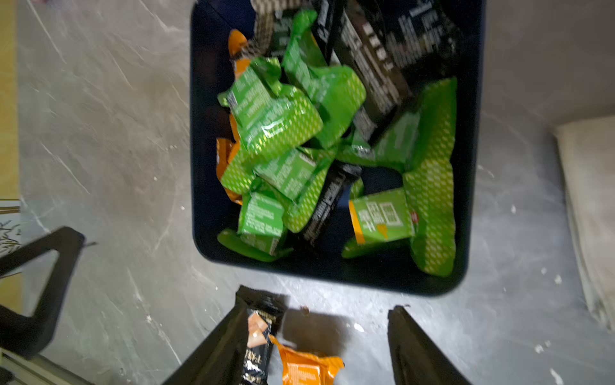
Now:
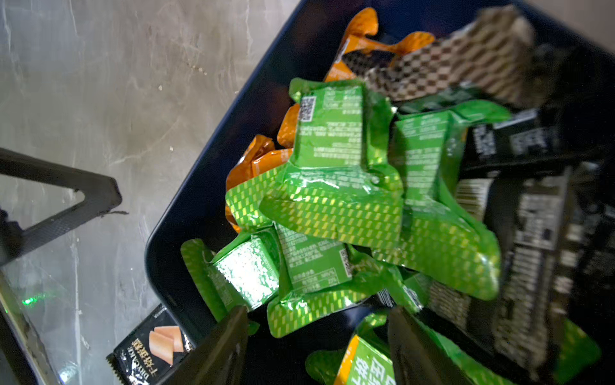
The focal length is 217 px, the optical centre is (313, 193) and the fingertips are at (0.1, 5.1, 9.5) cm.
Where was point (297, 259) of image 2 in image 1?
[280, 180]
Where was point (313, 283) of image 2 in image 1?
[297, 185]
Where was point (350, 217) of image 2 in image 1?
[288, 130]
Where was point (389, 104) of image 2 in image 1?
[264, 58]
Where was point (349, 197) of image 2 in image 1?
[281, 121]
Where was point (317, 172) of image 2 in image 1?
[257, 124]
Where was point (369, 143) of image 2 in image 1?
[269, 85]
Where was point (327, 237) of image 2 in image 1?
[286, 152]
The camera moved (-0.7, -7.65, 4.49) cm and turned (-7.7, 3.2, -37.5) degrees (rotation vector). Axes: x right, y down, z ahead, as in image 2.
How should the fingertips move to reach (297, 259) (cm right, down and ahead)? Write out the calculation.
In image 1: (280, 180)
Lens distortion: small
Without the rotation = (280, 180) rotated by (7.7, -3.2, 37.5) degrees = (292, 130)
Shift in y = 130 - 259 = -129 px
Pixels from centre = 130 - 193 = -63 px
Depth = (focal length × move down - pixels from centre × move ahead) / shift = (217 × (-7.65) - (-63) × 4.49) / (-129) = (-1660.05 - (-282.87)) / (-129) = -1377.18 / (-129) = 10.7 cm
Right of the camera ≈ -0.8 cm
Down from the camera ≈ 3.0 cm
From the fingertips = (right, down, depth) - fingertips = (-0.8, 3.0, 10.7) - (0.1, 5.1, 9.5) = (-0.9, -2.1, 1.2) cm
Between the fingers? no
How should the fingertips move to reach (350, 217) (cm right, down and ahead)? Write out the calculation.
In image 1: (288, 130)
Lens distortion: small
Without the rotation = (288, 130) rotated by (7.7, -3.2, 37.5) degrees = (331, 92)
Shift in y = 92 - 217 = -125 px
Pixels from centre = 92 - 193 = -101 px
Depth = (focal length × move down - pixels from centre × move ahead) / shift = (217 × (-7.65) - (-101) × 4.49) / (-125) = (-1660.05 - (-453.49)) / (-125) = -1206.56 / (-125) = 9.7 cm
Right of the camera = (x - centre x) × depth / focal length = (350 - 313) × 9.7 / 217 = 1.7 cm
Down from the camera = (y - centre y) × depth / focal length = (217 - 193) × 9.7 / 217 = 1.1 cm
From the fingertips = (right, down, depth) - fingertips = (1.7, 1.1, 9.7) - (0.1, 5.1, 9.5) = (1.6, -4.0, 0.2) cm
Between the fingers? no
